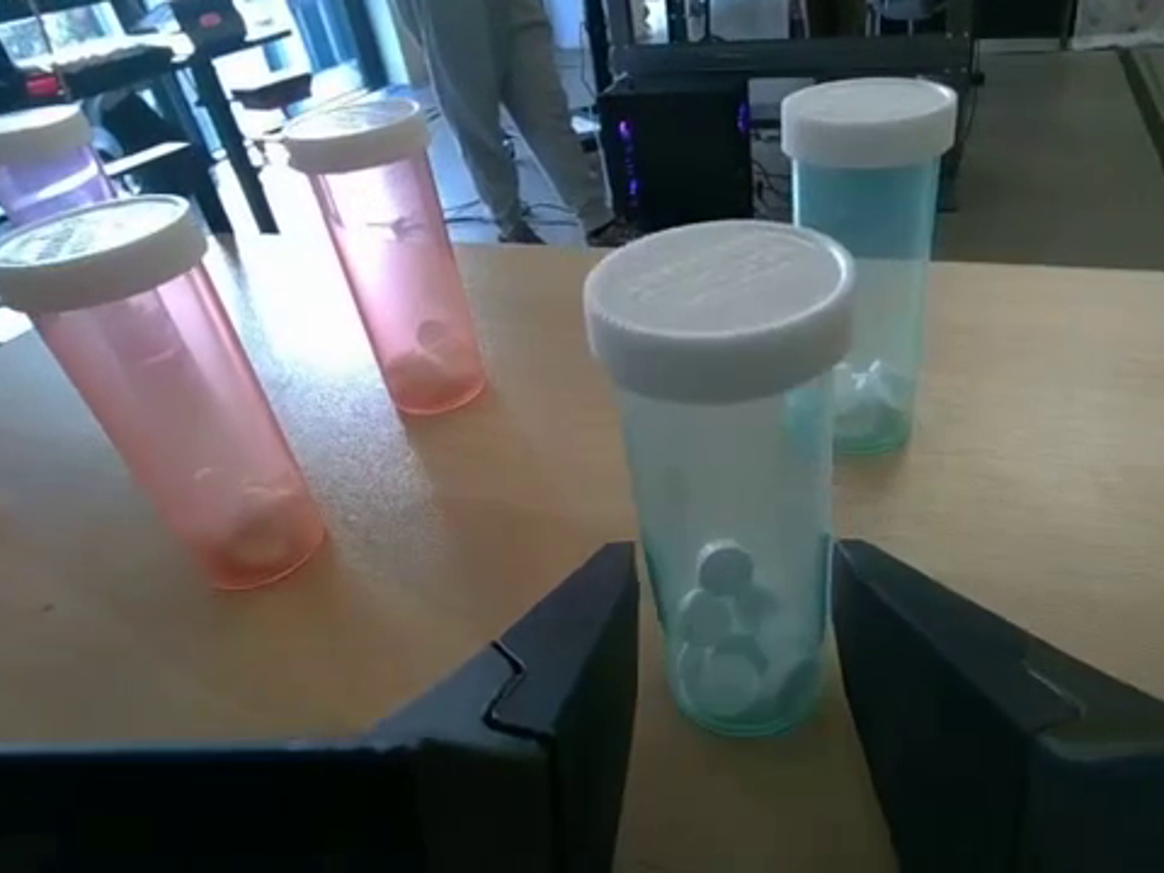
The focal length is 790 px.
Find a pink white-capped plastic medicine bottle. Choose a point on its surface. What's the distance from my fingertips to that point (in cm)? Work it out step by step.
Where the fingertips would meet: pixel (750, 572), depth ≈ 10.9 cm
Pink white-capped plastic medicine bottle: pixel (100, 270), depth ≈ 10.0 cm
Ahead = object depth - fingertip depth = 10.0 - 10.9 = -0.9 cm
Right of the fingertips ≈ -8.4 cm
Down from the fingertips ≈ -4.0 cm
Straight-line distance = √(ahead² + right² + down²) = √((-0.9)² + (-8.4)² + (-4.0)²) = 9.3 cm
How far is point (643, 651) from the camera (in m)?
0.118
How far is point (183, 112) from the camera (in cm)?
321.5
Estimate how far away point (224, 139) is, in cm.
281.5
